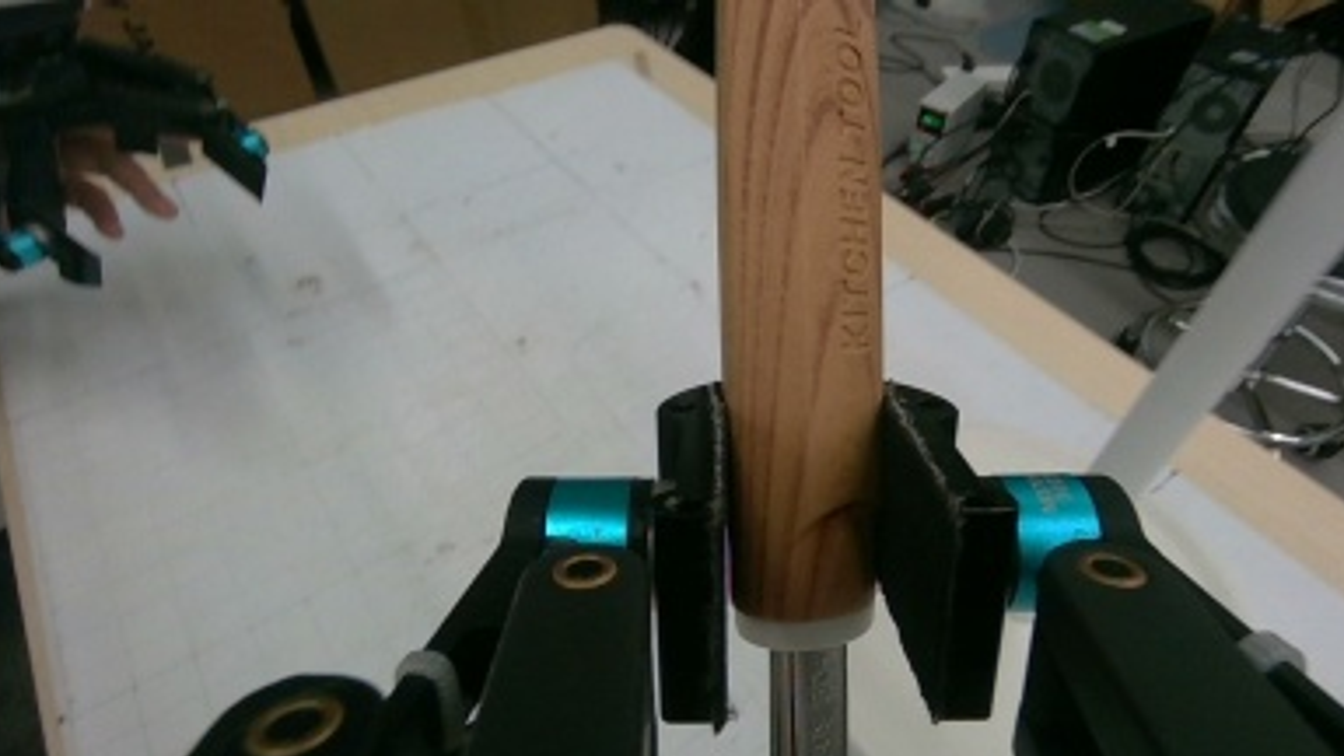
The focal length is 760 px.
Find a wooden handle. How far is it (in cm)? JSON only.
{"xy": [796, 57], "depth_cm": 8.9}
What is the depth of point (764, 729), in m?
0.32
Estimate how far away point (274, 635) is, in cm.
33.7
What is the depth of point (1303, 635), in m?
0.35
